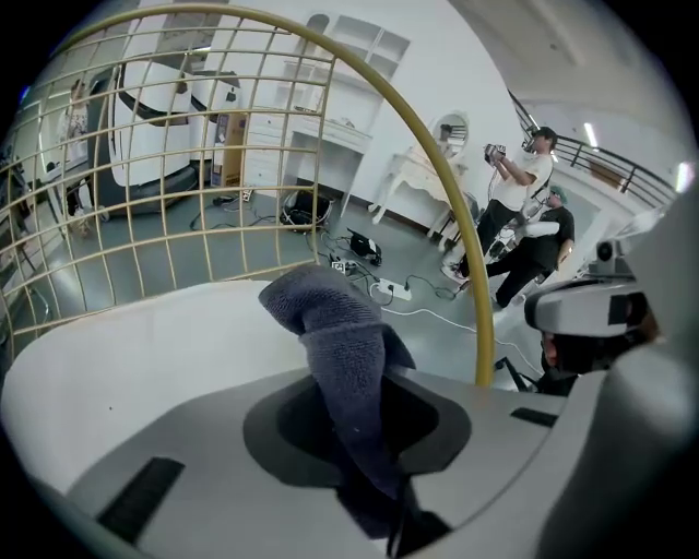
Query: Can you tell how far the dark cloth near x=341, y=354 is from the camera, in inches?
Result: Roughly 2.7 in.
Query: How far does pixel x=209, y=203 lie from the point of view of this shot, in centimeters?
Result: Roughly 94.1 cm.
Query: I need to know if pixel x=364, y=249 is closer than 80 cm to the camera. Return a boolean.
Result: False
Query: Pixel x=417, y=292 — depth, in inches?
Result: Roughly 43.8 in.
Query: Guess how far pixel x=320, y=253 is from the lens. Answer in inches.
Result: Roughly 39.7 in.
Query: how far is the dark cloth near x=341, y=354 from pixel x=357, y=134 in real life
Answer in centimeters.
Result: Roughly 154.1 cm.
